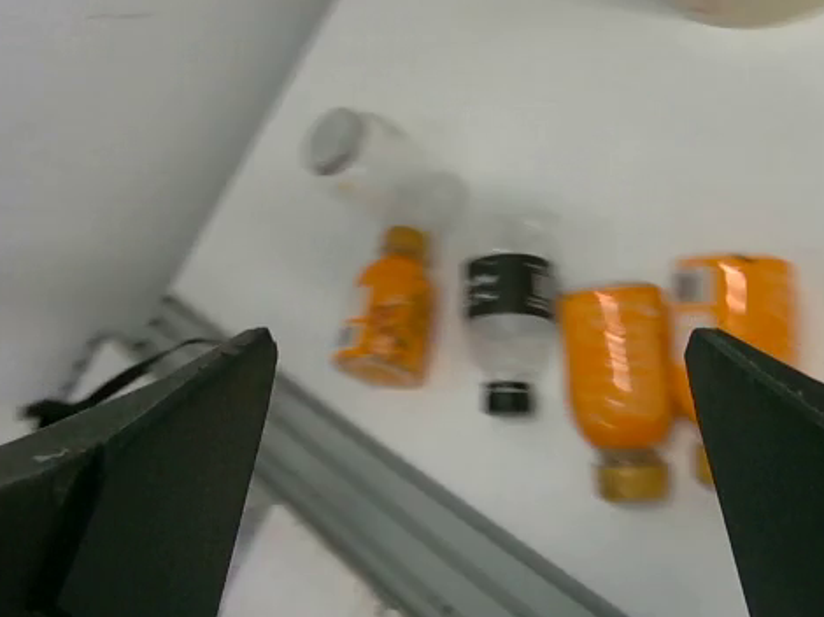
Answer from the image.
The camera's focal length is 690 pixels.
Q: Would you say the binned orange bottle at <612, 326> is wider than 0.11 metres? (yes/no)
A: No
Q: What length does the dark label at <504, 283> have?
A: 0.060 metres
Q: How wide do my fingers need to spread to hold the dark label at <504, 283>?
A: 0.039 metres
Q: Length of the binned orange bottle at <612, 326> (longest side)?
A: 0.115 metres
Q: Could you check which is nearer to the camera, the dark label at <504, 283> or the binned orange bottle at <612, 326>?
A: The binned orange bottle
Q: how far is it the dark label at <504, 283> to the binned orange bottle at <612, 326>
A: 0.096 metres
